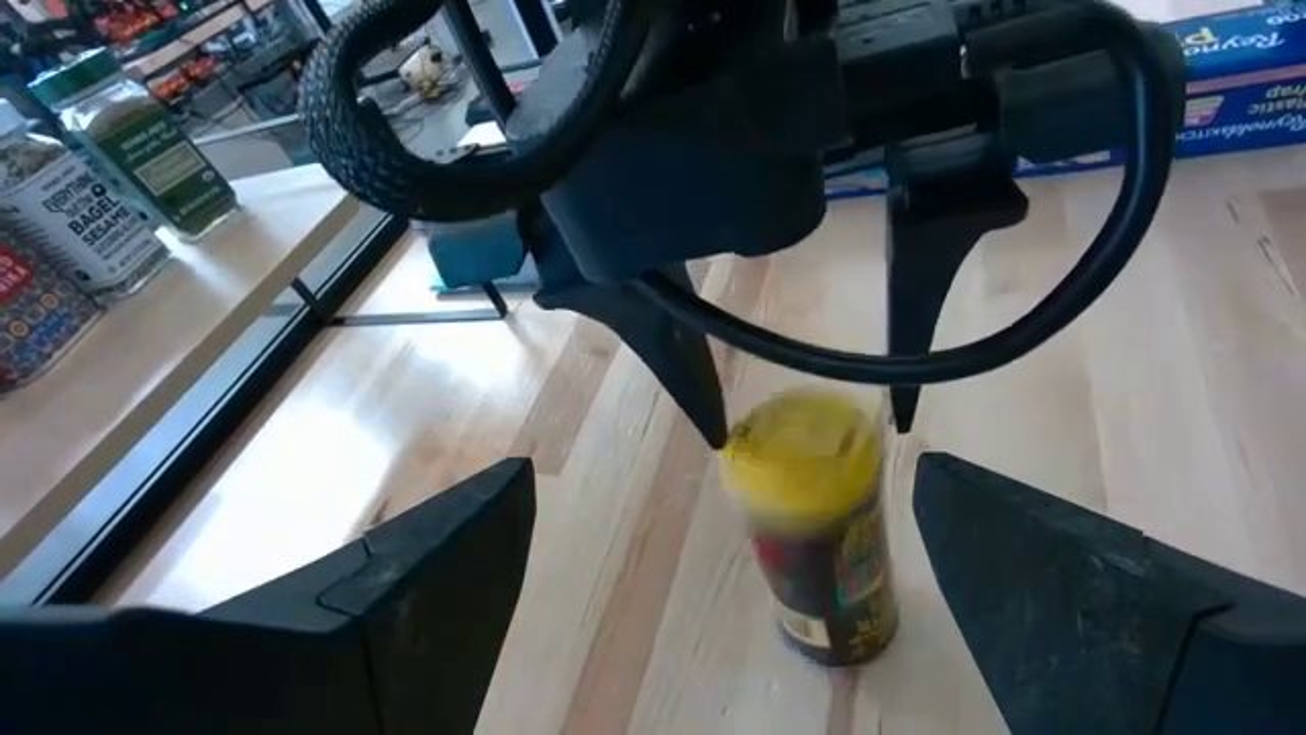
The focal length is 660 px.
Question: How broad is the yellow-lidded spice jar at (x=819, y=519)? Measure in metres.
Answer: Best guess: 0.043 metres.

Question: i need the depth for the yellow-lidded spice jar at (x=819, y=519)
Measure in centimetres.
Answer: About 19.0 centimetres.

